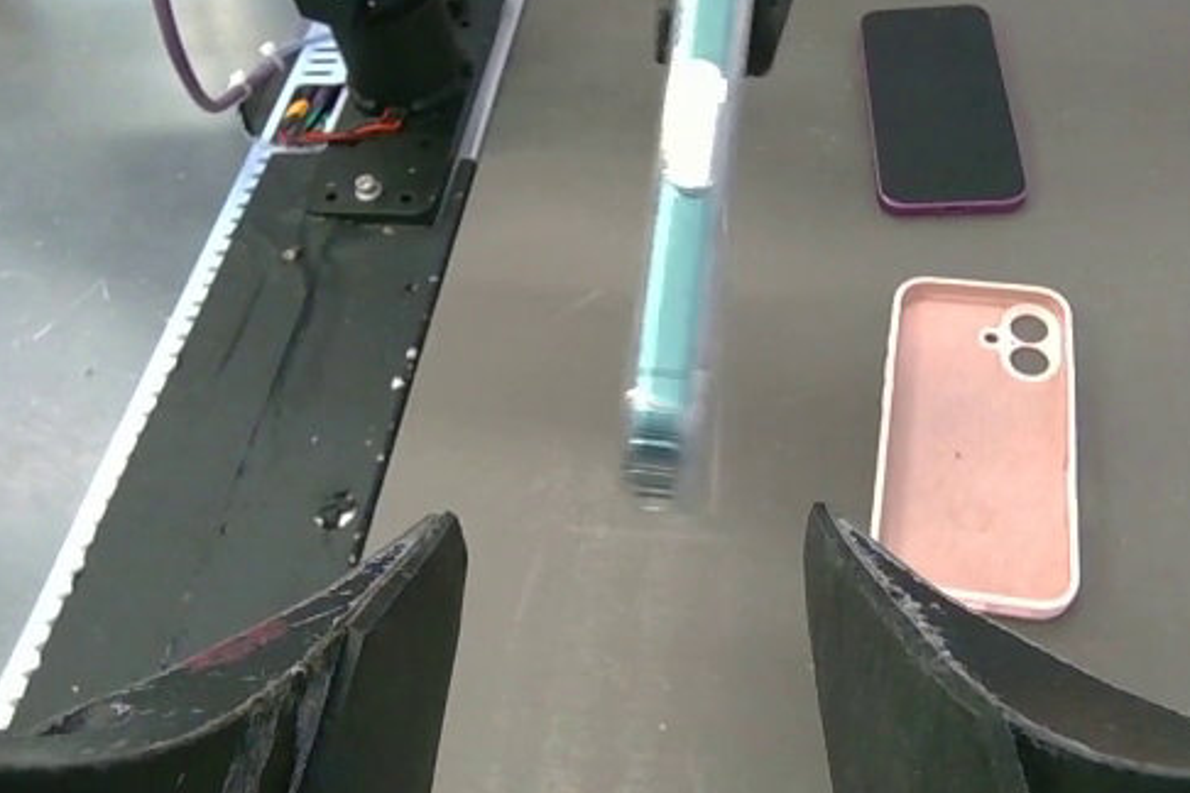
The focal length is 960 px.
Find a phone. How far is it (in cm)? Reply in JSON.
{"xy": [943, 138], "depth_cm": 48.0}
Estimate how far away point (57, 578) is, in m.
0.395
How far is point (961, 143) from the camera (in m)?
0.477
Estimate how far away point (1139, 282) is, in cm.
43.1
